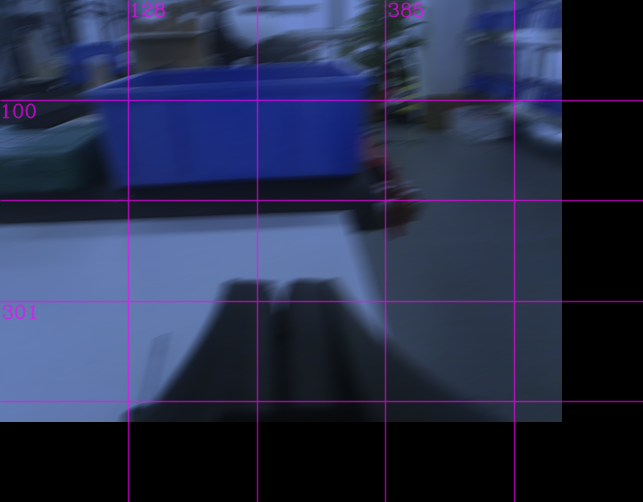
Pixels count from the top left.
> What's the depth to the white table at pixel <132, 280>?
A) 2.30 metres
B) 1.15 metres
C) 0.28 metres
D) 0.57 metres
D
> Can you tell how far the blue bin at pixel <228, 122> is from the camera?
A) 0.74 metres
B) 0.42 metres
A
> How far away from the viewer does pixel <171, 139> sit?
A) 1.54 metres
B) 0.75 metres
B
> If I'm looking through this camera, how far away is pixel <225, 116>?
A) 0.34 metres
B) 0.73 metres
B
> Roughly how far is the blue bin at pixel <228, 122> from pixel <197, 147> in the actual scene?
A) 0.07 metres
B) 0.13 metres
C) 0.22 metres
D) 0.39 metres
A
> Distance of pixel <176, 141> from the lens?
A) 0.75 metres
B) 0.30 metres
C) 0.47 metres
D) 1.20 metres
A
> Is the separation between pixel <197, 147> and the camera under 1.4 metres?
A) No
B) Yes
B
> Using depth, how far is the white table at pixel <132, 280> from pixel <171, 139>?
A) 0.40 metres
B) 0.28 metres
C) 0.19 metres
B
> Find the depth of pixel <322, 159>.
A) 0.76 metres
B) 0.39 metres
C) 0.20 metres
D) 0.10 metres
A
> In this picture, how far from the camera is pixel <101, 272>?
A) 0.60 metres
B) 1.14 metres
A
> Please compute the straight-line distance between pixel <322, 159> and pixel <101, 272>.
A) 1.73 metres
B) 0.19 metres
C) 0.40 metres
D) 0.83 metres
C
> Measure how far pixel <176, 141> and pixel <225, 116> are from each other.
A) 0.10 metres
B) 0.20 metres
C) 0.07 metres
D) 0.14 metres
A
